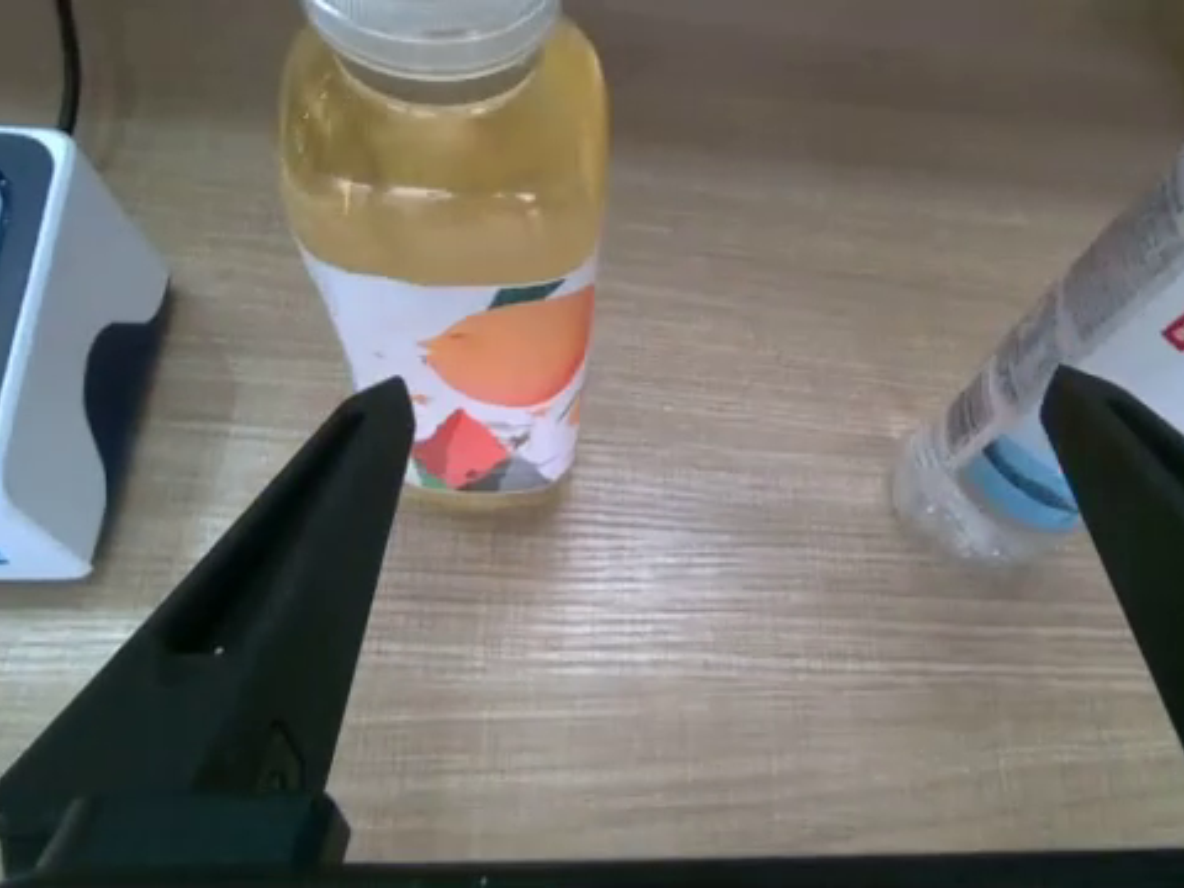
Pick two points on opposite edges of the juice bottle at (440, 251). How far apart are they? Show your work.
True size ≈ 6.0 cm
Edge pixels: (302, 251), (598, 251)
Apparent size = 598 - 302 = 296 px
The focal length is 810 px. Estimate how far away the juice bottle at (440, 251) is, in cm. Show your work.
Depth = focal length · true size / apparent size = 810 · 6.0 / 296 = 16.4 cm
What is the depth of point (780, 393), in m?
0.318
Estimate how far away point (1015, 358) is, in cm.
23.0
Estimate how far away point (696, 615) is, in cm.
27.6
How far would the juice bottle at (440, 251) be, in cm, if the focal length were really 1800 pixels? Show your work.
Depth = focal length · true size / apparent size = 1800 · 6.0 / 296 = 36.5 cm
